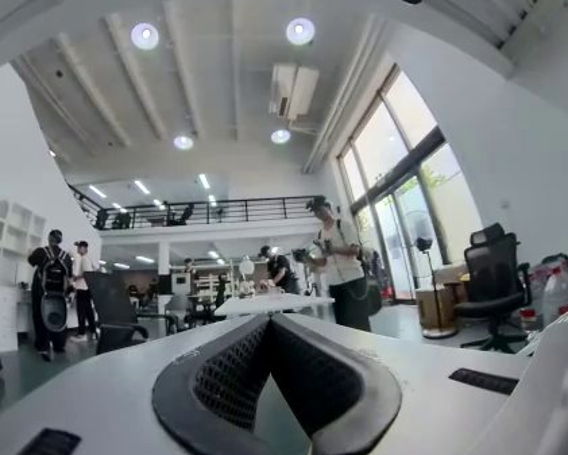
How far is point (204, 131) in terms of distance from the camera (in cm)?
577.3

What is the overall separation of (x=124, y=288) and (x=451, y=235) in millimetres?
4058

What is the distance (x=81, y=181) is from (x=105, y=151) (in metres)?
1.303

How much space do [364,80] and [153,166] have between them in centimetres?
625.0

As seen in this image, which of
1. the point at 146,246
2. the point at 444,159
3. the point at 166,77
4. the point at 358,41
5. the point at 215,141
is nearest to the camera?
the point at 444,159

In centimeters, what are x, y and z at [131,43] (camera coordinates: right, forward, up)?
(-328.9, 275.5, 406.3)

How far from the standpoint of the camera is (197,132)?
18.317ft

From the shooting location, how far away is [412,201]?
347.9cm

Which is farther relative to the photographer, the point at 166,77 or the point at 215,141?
the point at 215,141

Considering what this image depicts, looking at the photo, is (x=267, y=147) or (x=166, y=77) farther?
(x=267, y=147)

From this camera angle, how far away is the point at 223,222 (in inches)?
230.89

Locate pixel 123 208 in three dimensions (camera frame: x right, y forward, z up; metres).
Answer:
(-5.346, 5.608, 0.578)

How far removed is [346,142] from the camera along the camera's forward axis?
17.372 feet

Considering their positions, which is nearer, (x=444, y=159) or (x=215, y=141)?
(x=444, y=159)

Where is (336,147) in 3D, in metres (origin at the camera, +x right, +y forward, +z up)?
(1.518, 5.485, 2.238)

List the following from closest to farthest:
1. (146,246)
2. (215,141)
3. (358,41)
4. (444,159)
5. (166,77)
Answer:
(444,159) → (358,41) → (166,77) → (146,246) → (215,141)

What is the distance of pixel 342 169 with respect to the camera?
19.233 feet

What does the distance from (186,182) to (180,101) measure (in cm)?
247.6

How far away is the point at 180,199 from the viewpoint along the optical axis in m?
6.440

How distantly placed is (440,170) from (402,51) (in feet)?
6.724

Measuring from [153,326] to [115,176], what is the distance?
15.705 ft

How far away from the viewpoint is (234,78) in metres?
4.181

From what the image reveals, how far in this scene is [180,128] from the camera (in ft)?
18.168
